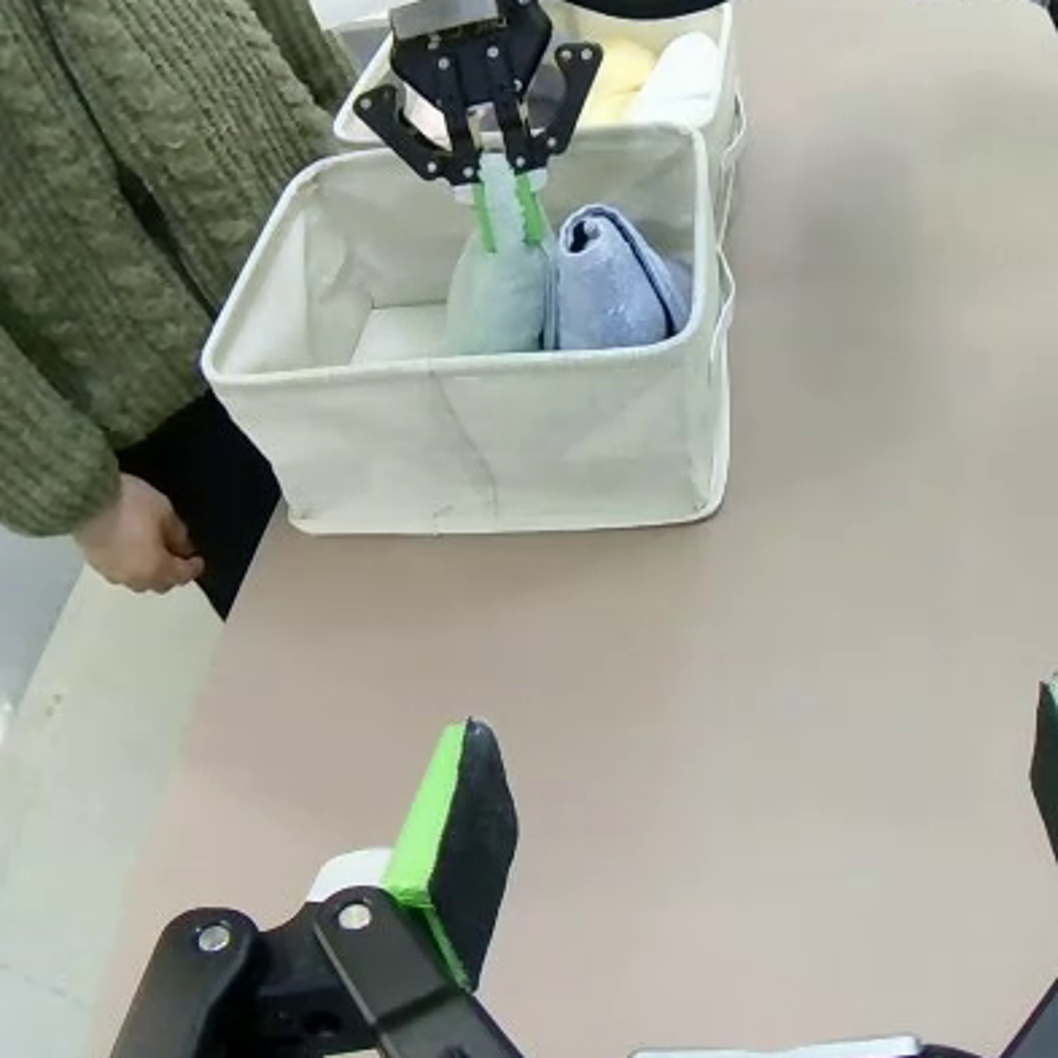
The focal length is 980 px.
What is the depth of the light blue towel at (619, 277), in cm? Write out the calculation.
Physical size: about 6.8 cm
Endpoints: (619, 214), (619, 345)
Apparent size = 345 - 214 = 131 px
Depth = focal length * physical size / apparent size = 980 * 6.8 / 131 = 50.9 cm
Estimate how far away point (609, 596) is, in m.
0.551
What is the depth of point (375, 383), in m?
0.500
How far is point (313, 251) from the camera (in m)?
0.643
